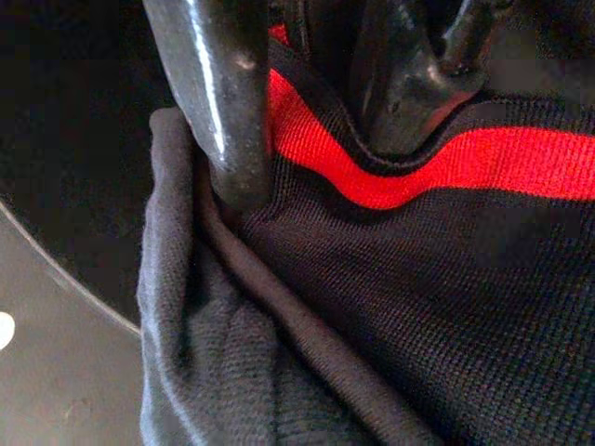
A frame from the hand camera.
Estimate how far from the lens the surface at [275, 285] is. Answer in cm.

Maybe 7.7 centimeters.

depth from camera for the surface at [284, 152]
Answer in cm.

7.9 centimeters from the camera.

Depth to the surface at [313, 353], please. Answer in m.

It's roughly 0.067 meters from the lens.

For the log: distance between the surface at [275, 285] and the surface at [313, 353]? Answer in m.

About 0.017 meters, straight-line.

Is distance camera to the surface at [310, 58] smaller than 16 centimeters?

yes

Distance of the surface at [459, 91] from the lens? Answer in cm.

I'd estimate 7.1 centimeters.

